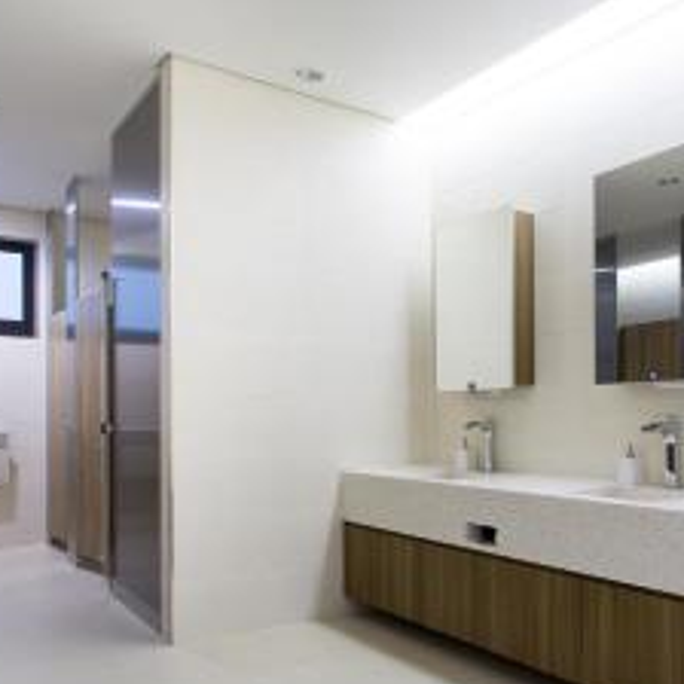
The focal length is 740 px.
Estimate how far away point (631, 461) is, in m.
3.152
